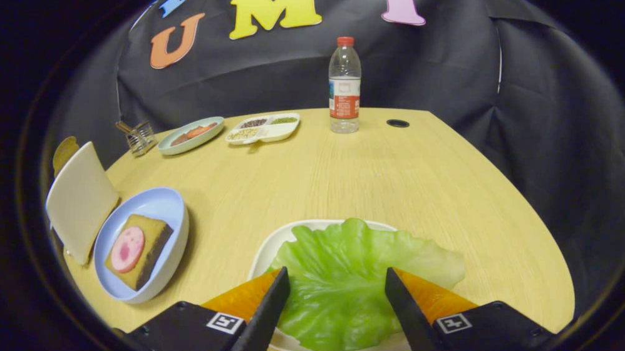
dist the blue bowl at pixel (x=173, y=206) to the lettuce leaf at pixel (x=346, y=266) - 238mm
straight-line distance point (x=201, y=214) to point (x=376, y=58) - 743mm
more remote of the blue bowl at pixel (x=173, y=206) and the lettuce leaf at pixel (x=346, y=266) - the blue bowl
viewer distance to point (x=349, y=173) - 280mm
